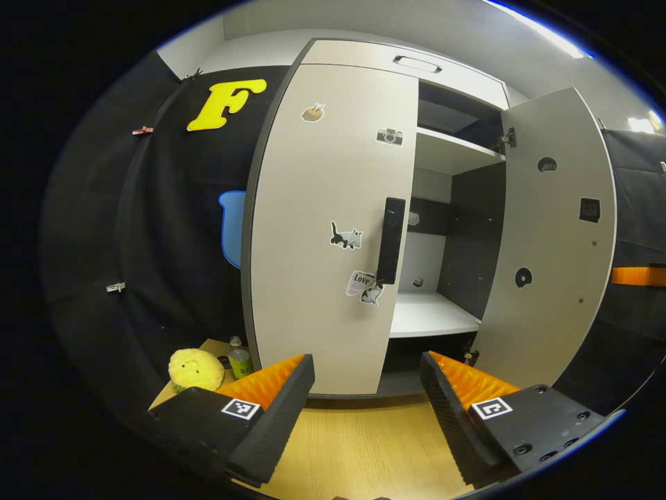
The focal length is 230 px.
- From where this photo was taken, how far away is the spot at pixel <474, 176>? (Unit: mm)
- Around 484 millimetres.
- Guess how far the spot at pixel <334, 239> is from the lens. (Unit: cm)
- That's 35.1 centimetres.
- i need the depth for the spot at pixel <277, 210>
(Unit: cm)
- Around 33.8 centimetres.
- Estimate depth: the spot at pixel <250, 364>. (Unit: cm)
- 51.7 centimetres, roughly.
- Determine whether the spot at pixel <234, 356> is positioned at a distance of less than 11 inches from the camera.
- no
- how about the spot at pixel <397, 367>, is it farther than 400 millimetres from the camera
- yes
